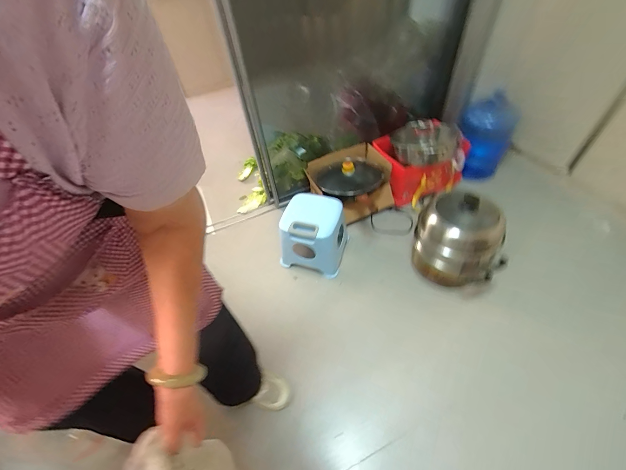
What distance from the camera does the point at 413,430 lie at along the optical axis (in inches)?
36.03

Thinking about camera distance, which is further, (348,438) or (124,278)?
(348,438)

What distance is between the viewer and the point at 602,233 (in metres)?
1.433

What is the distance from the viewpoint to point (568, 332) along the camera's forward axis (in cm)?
165.0

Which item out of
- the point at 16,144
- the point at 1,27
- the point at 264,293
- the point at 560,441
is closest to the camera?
the point at 1,27

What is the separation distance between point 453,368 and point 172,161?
3.460ft

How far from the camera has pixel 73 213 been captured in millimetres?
245

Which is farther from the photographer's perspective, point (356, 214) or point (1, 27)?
point (356, 214)

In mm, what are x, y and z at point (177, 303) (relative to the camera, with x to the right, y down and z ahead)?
(-179, 90, 381)

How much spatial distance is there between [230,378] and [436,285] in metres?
0.852

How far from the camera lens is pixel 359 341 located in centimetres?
109.9

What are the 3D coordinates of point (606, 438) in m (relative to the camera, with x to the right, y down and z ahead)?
(0.782, 0.542, 0.766)

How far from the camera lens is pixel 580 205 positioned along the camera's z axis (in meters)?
1.450

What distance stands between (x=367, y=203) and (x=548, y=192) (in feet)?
3.417

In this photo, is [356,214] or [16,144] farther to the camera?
[356,214]

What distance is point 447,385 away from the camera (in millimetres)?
951

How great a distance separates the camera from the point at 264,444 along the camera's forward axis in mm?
900

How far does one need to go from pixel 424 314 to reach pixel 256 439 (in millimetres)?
723

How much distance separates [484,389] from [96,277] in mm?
1077

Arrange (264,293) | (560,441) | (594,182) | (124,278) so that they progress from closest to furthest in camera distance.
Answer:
(124,278) → (560,441) → (264,293) → (594,182)

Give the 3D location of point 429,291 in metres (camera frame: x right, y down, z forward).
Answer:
(0.472, 0.229, 1.166)

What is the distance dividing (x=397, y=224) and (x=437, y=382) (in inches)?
29.05

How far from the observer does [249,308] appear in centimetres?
118.2
